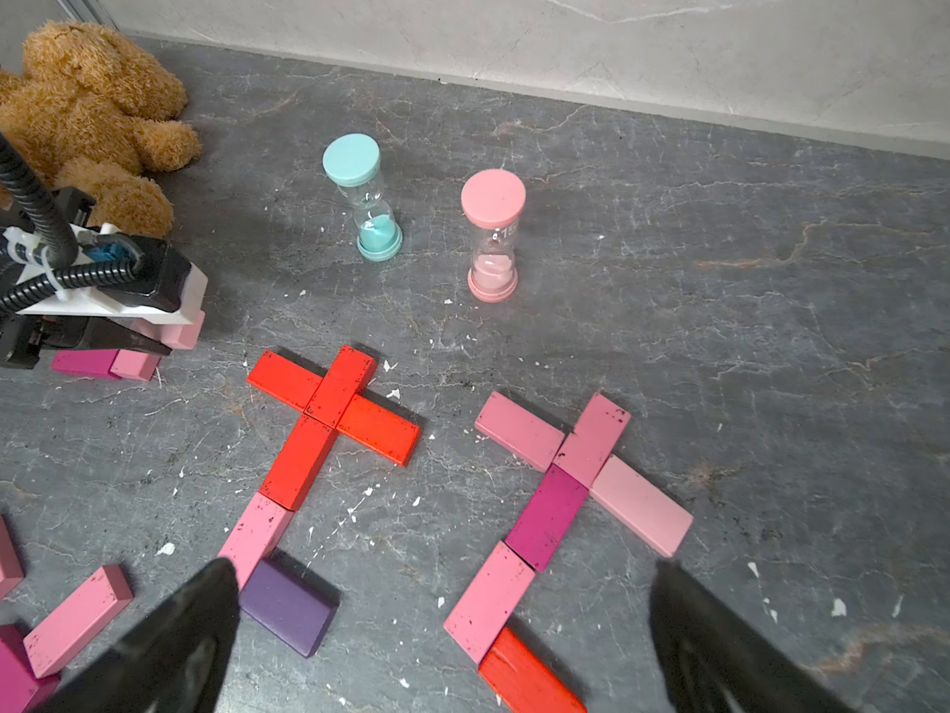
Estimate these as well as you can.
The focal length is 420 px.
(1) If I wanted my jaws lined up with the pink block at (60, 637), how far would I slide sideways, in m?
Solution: 0.263 meters to the left.
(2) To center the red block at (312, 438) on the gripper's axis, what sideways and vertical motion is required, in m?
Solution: 0.105 meters to the left; 0.113 meters down.
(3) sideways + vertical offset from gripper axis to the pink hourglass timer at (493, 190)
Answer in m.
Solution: 0.028 meters to the right; 0.047 meters up.
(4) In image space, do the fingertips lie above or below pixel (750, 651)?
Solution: Above.
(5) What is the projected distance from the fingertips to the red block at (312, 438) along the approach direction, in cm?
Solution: ~18.7 centimeters.
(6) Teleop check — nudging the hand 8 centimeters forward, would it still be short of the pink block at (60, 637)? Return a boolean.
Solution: True
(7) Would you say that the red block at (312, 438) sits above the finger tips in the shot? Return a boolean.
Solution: True.
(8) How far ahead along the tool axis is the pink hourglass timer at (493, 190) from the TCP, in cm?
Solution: ~23.5 centimeters.
